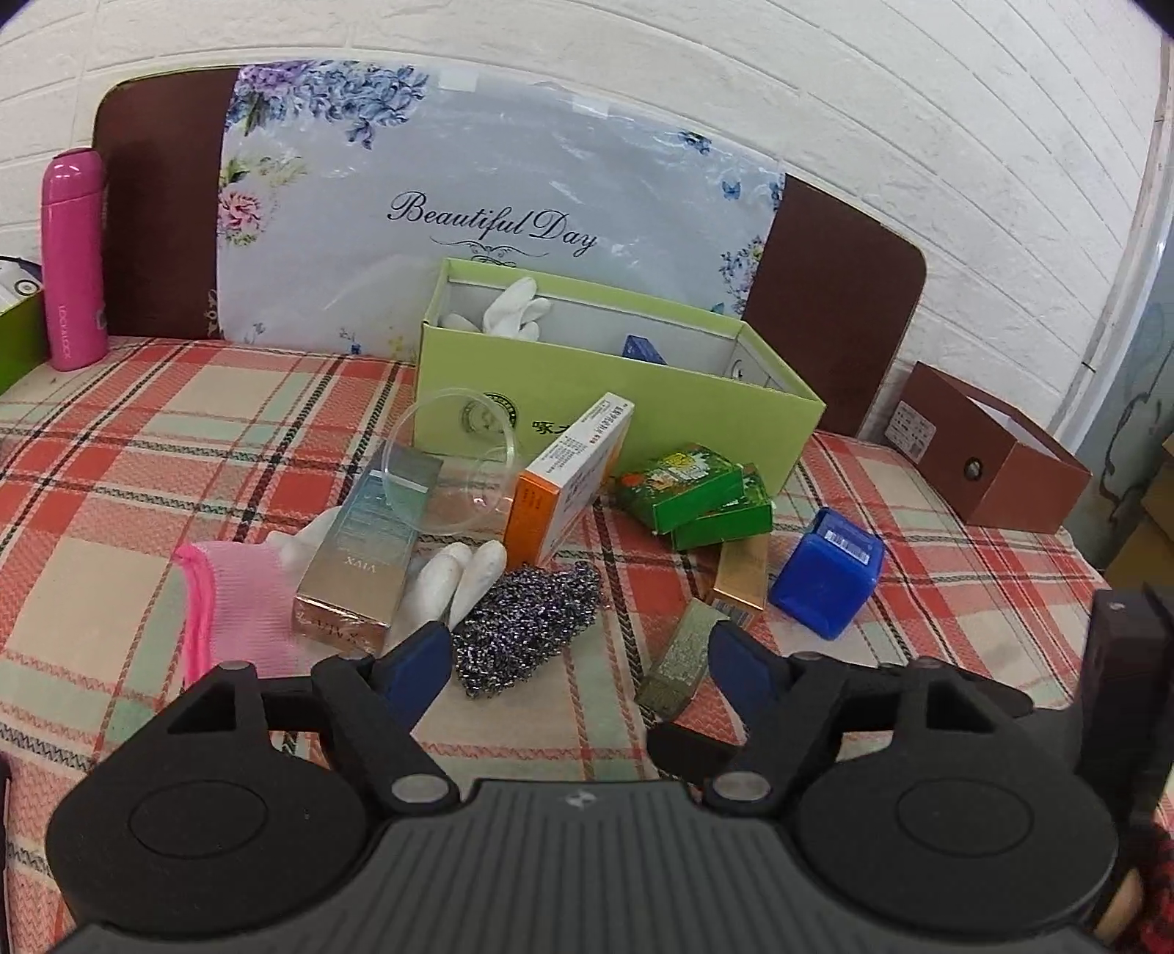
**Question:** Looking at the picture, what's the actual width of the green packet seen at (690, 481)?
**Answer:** about 69 mm

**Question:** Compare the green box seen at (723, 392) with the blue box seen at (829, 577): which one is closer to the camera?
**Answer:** the blue box

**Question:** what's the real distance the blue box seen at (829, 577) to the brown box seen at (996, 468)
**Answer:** about 329 mm

